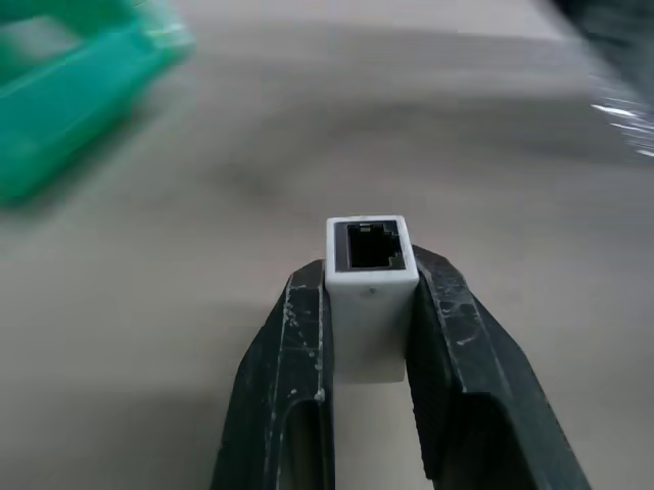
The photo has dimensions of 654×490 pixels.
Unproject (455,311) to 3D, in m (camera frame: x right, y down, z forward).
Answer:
(0.022, 0.011, 0.068)

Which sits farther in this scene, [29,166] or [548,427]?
[29,166]

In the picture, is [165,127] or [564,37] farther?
[564,37]

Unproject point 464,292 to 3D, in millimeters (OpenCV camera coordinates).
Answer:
(24, 8, 71)

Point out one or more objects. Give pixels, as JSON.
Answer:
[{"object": "white coupler", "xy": [371, 267]}]

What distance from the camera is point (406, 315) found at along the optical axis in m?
0.080

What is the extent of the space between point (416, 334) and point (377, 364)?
0.048ft

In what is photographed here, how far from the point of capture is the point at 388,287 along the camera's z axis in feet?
0.249

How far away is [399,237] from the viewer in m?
0.085

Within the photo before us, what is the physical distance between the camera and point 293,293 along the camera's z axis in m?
0.074

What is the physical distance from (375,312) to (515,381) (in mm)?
29

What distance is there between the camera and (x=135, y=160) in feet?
0.593

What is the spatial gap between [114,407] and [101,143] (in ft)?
0.455

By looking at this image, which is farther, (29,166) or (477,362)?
(29,166)

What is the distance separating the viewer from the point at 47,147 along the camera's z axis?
6.03 inches

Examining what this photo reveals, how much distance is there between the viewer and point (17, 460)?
90 mm

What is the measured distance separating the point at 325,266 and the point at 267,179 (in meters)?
0.103

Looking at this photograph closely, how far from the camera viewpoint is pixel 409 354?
82 millimetres
